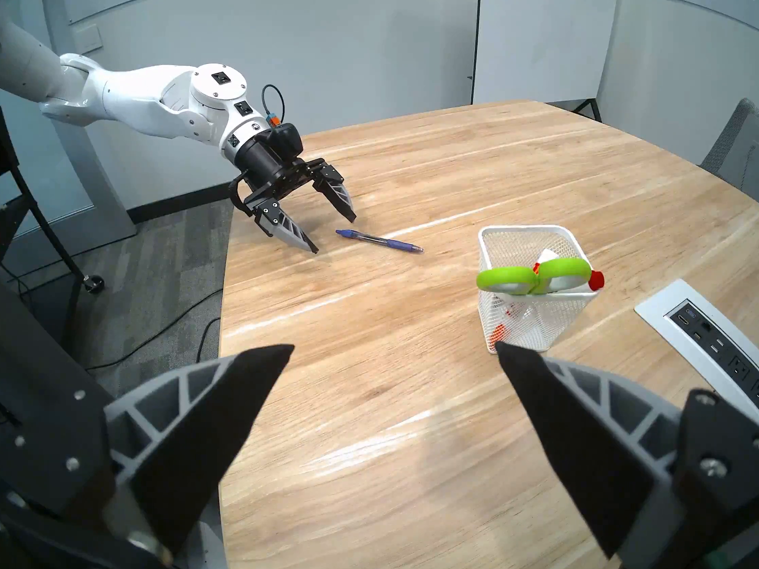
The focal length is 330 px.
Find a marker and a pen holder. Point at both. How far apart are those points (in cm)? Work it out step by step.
Marker: at (346, 234), depth ~ 50.6 cm
Pen holder: at (530, 322), depth ~ 30.1 cm
Difference in the image plane ~ 22.3 cm
Depth difference = 50.6 - 30.1 = 20.5 cm
Total distance = sqrt(difference in the image plane**2 + depth difference**2) = sqrt(22.3**2 + 20.5**2) = 30.3 cm
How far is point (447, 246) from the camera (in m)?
0.485
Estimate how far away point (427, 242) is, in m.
0.495
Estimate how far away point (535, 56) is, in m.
2.017
